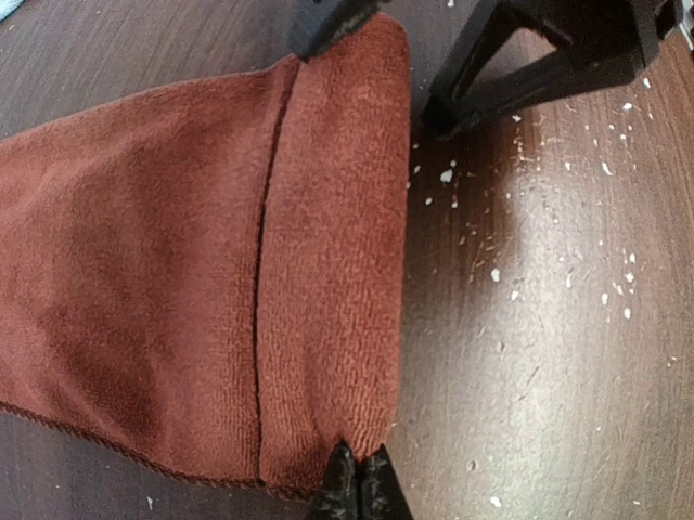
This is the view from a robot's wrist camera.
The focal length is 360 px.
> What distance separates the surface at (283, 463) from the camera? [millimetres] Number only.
94
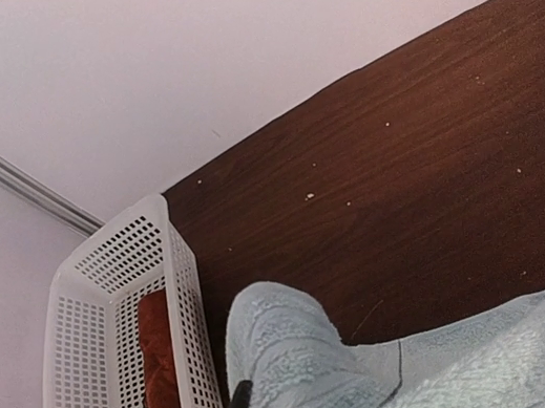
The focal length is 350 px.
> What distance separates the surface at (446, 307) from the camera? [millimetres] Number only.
293
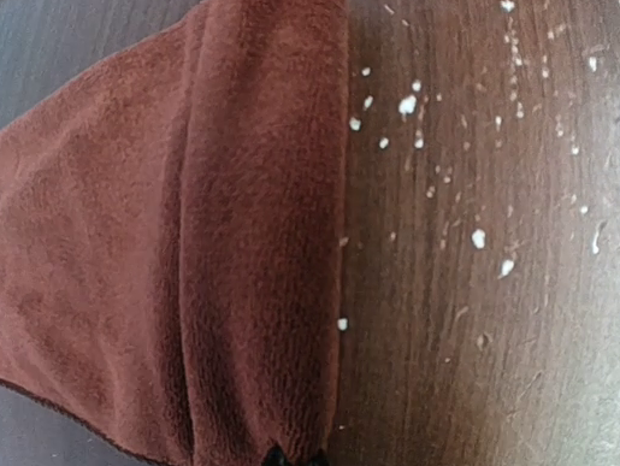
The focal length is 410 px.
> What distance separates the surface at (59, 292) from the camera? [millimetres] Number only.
140
